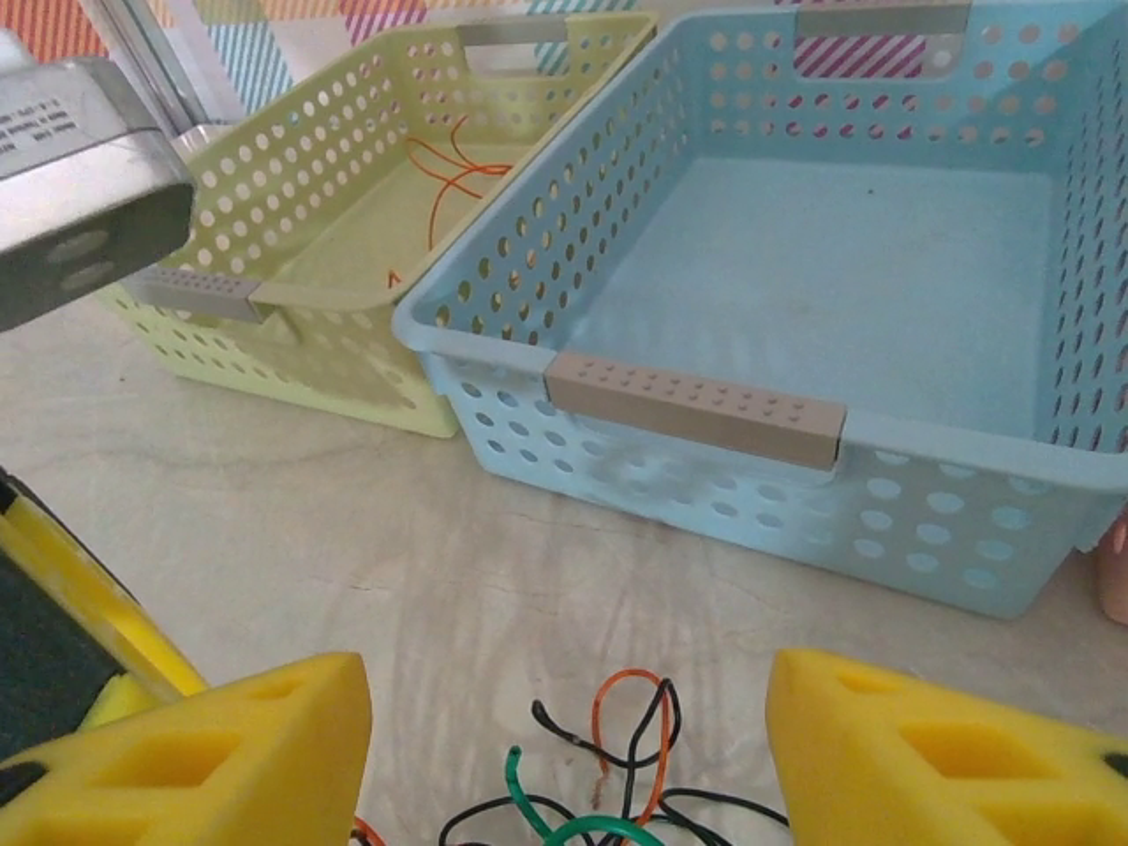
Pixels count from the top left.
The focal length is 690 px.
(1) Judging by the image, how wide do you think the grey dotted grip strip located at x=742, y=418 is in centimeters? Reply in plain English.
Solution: To grasp the grey dotted grip strip located at x=742, y=418, the gripper must open about 1.6 centimeters.
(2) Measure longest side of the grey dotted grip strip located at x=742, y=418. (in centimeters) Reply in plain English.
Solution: At full length, the grey dotted grip strip located at x=742, y=418 measures close to 7.7 centimeters.
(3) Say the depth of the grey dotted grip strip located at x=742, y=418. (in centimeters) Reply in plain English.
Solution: The camera is separated from the grey dotted grip strip located at x=742, y=418 by 17.0 centimeters.
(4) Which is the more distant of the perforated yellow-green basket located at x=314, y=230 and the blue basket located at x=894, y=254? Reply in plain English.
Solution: Of the perforated yellow-green basket located at x=314, y=230 and the blue basket located at x=894, y=254, the more distant from the viewpoint is the perforated yellow-green basket.
